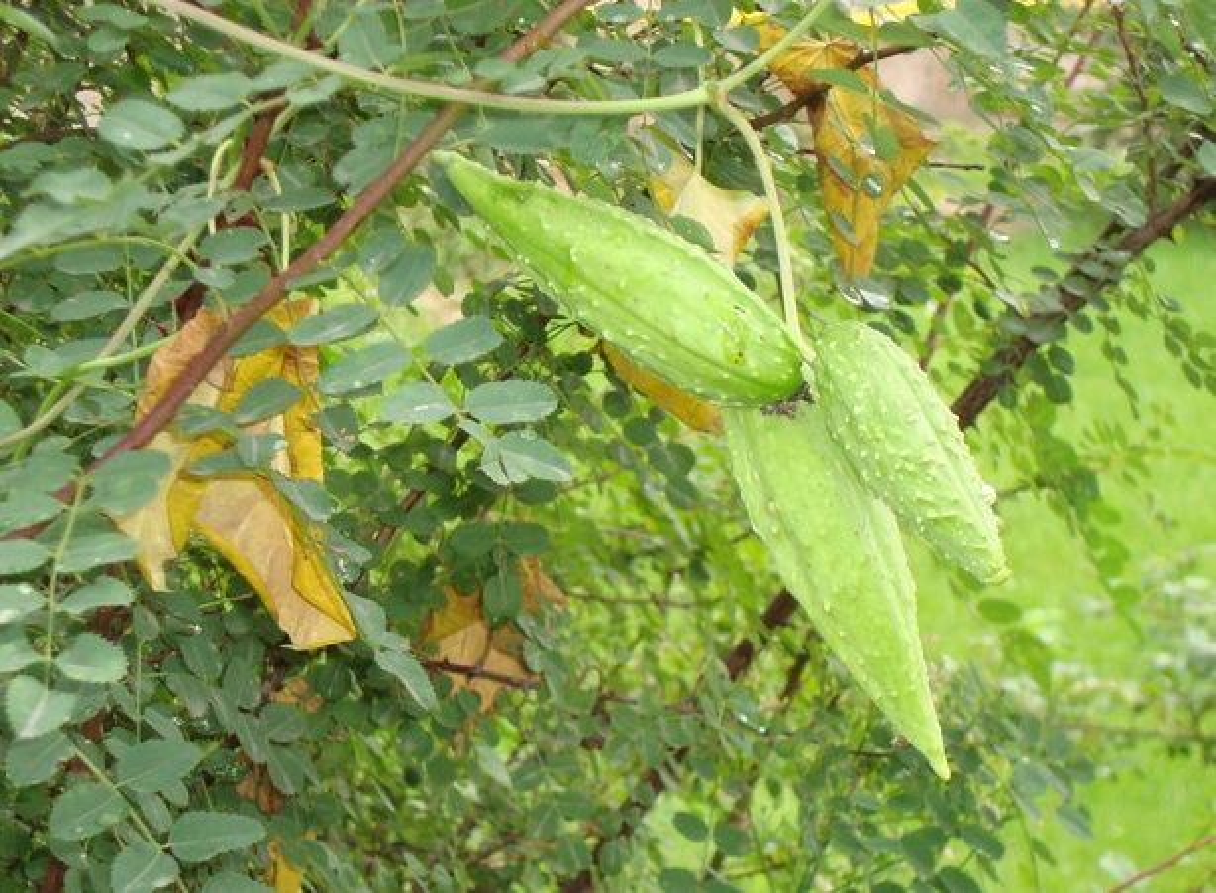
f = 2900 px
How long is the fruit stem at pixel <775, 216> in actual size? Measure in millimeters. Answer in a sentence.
The maximum extent of the fruit stem at pixel <775, 216> is roughly 61 millimeters.
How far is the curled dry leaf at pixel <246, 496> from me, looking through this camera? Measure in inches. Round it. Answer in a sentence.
The curled dry leaf at pixel <246, 496> is at a depth of 28 inches.
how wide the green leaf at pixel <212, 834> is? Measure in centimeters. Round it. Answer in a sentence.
The green leaf at pixel <212, 834> has a width of 1 centimeter.
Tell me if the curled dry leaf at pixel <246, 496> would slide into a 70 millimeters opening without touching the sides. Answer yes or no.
yes
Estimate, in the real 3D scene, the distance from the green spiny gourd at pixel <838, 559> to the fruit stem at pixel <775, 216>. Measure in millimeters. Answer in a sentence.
The estimated distance from the fruit stem at pixel <775, 216> to the green spiny gourd at pixel <838, 559> is 76 millimeters.
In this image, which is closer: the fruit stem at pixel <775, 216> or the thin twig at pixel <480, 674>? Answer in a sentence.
Comparing the fruit stem at pixel <775, 216> and the thin twig at pixel <480, 674>, the smaller distance from the camera belongs to the fruit stem.
